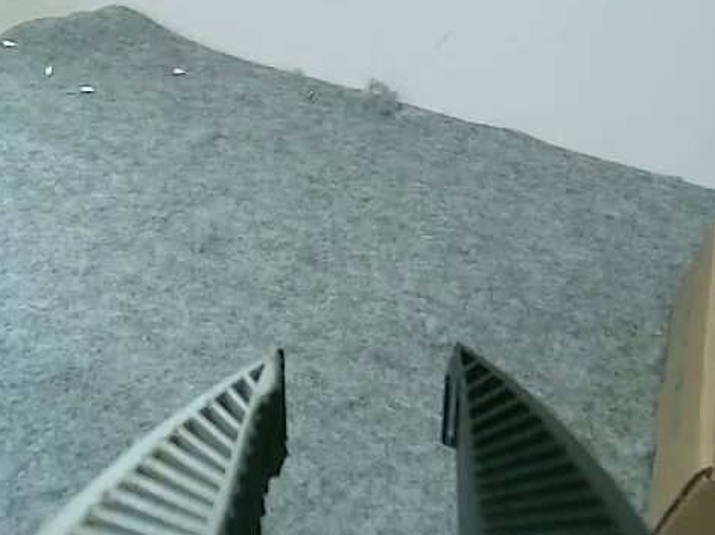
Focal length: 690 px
Prompt: what is distance of pixel (242, 430) to the camera
Give it in cm. Return JSON.
Response: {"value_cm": 10.6}

Prompt: Who's closer to the camera, pixel (315, 385) or pixel (298, 221)? Return JSON.
Response: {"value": "pixel (315, 385)"}

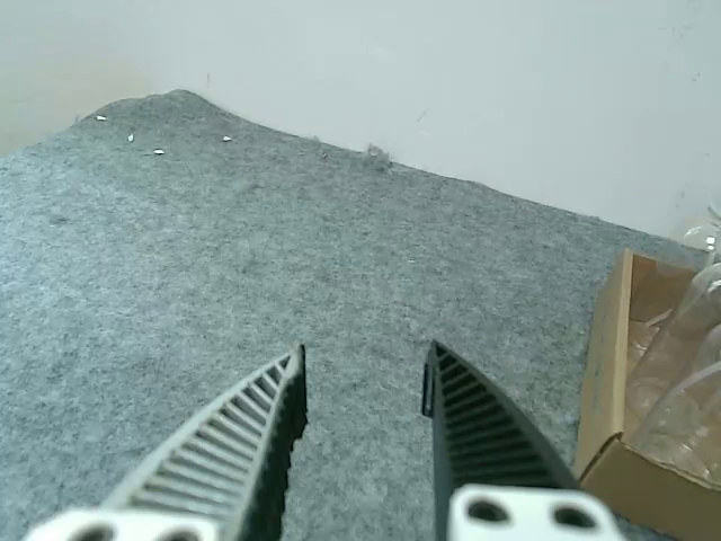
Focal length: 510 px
Prompt: what is distance of pixel (466, 159) to the camera
Give it in cm. Return JSON.
Response: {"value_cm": 50.3}

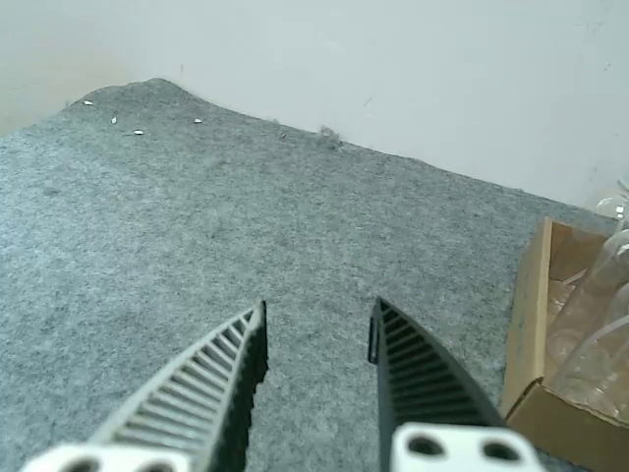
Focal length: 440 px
Prompt: what is distance of pixel (35, 414) to the camera
Give it in cm. Return JSON.
Response: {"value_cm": 25.0}

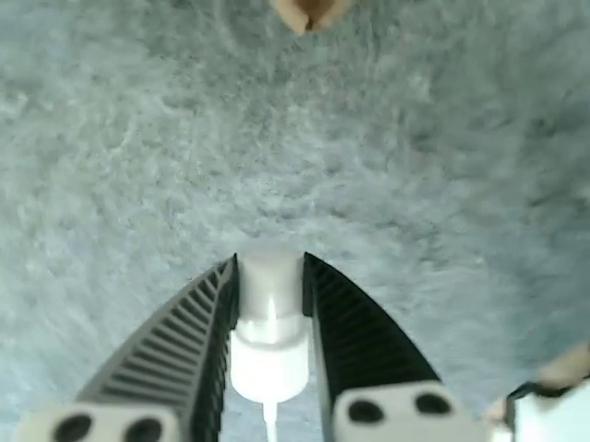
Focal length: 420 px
Prompt: what is distance of pixel (245, 265) to the camera
Give it in cm. Return JSON.
Response: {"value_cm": 12.7}

